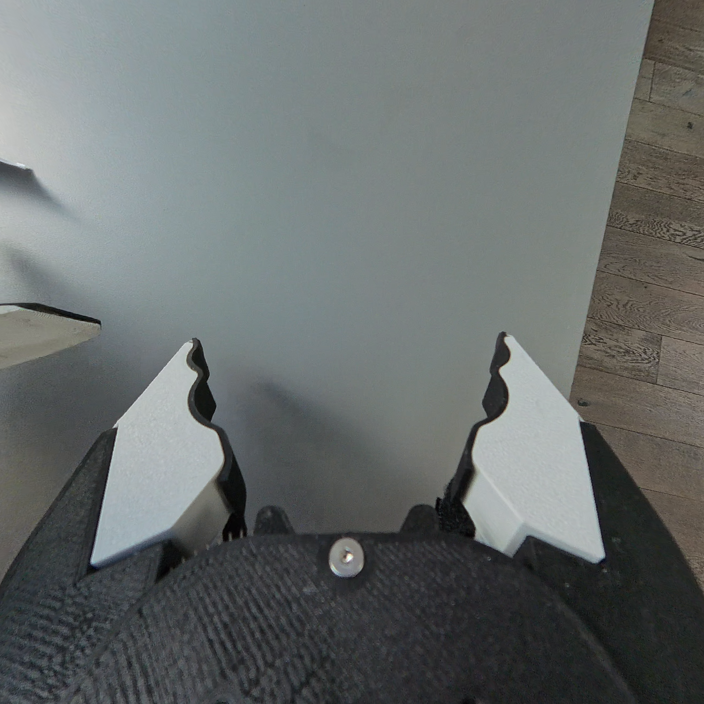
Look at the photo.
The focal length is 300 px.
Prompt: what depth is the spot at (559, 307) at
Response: Around 174 millimeters.

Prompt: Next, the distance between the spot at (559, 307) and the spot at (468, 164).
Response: ~102 millimeters

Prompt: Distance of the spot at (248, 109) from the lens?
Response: Maybe 176 millimeters.

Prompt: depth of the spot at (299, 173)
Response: I'd estimate 174 millimeters.

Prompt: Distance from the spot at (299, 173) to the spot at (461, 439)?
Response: About 179 millimeters apart.

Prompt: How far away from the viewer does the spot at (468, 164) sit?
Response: It's 180 millimeters away.

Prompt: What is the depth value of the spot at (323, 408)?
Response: Looks like 161 millimeters.

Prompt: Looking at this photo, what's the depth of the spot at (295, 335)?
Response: I'd say 164 millimeters.

